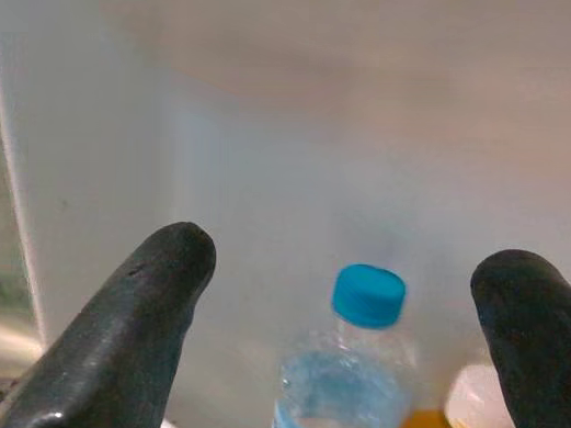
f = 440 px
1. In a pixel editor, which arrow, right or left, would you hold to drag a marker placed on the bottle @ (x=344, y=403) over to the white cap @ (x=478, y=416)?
right
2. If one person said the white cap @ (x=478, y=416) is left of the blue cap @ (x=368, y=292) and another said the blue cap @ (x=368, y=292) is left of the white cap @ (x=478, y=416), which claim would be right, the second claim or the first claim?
the second claim
